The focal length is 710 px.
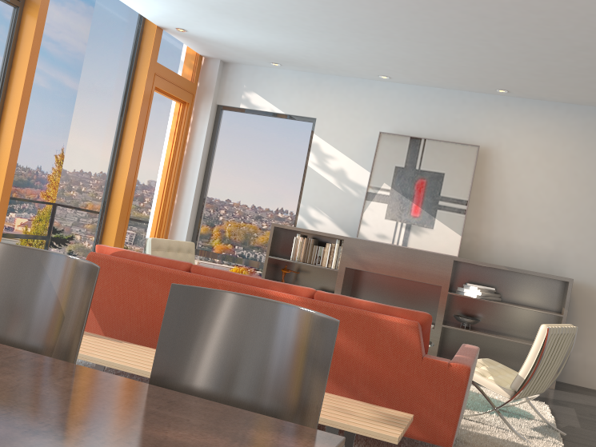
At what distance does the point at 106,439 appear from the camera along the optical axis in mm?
1377

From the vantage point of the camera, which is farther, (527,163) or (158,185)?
(158,185)

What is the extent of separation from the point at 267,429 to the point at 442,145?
7.10 metres

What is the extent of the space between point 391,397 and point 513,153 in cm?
523

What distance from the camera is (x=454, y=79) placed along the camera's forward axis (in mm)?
7993

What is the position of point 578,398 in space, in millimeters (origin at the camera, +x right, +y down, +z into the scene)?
(2793, 1746, 7080)

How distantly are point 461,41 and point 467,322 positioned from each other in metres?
3.05

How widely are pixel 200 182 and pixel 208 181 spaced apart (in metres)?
0.12

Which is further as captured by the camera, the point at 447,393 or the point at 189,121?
the point at 189,121

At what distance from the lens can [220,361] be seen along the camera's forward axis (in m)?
1.95

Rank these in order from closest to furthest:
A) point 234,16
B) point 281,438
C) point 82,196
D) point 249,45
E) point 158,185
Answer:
1. point 281,438
2. point 234,16
3. point 82,196
4. point 249,45
5. point 158,185

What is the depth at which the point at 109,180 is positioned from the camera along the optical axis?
810 cm

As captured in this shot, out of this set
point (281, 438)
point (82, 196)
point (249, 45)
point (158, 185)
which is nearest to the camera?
point (281, 438)

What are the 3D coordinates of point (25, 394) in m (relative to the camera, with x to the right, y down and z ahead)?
(-0.59, 0.37, 1.56)

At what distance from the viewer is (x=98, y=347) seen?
3.79m

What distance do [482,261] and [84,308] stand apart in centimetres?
669

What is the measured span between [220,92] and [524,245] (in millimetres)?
4341

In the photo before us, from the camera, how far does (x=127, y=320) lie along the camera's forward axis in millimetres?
4239

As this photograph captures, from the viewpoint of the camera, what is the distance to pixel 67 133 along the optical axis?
23.8ft

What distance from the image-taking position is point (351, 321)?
3787 millimetres

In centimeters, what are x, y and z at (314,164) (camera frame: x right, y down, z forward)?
(21, -75, 897)

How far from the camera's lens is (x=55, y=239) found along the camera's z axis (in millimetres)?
7390

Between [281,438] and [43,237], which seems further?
[43,237]
